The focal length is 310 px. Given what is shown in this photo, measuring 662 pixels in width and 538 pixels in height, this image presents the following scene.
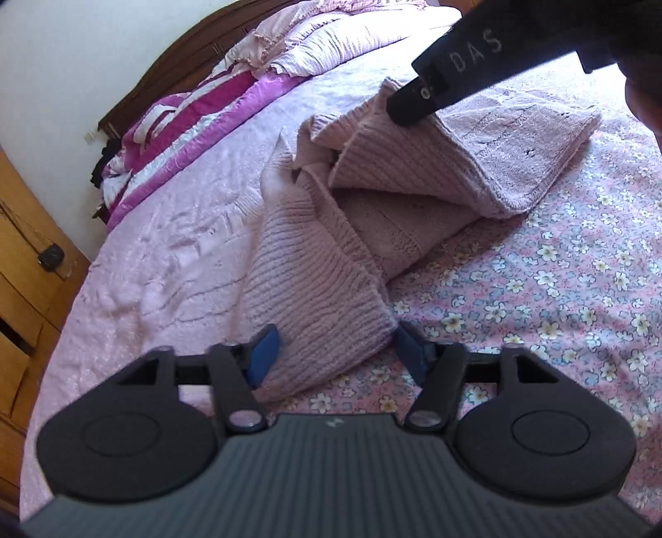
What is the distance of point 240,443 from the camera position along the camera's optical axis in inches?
2.01

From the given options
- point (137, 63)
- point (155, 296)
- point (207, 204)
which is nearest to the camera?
point (155, 296)

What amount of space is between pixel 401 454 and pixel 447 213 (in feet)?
0.501

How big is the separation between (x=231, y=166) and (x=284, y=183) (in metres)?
0.415

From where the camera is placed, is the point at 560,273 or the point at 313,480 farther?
the point at 560,273

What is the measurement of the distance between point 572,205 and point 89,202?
2658 mm

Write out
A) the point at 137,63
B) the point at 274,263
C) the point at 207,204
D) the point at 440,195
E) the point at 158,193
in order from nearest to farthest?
1. the point at 440,195
2. the point at 274,263
3. the point at 207,204
4. the point at 158,193
5. the point at 137,63

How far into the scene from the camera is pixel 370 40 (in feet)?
3.325

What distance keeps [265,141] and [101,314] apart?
1.532ft

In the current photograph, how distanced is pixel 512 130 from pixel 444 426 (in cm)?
24.2

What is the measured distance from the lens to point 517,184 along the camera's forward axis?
178mm

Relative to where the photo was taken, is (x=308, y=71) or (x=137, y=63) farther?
(x=137, y=63)

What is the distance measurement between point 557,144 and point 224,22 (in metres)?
2.054

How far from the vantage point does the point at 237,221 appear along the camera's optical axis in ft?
1.112

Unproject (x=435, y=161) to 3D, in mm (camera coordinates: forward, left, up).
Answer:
(143, -50, 46)

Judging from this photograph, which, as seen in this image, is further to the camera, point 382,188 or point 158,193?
point 158,193

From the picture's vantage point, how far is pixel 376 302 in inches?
6.03

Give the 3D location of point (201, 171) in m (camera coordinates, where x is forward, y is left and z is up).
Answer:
(0.780, 0.375, 0.231)

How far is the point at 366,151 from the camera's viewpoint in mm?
152

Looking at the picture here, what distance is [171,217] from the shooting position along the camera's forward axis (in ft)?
1.984

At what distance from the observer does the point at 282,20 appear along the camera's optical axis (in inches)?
45.97

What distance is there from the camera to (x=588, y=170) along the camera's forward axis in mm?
158

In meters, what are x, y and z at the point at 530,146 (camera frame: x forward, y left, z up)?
(0.191, -0.150, 0.082)
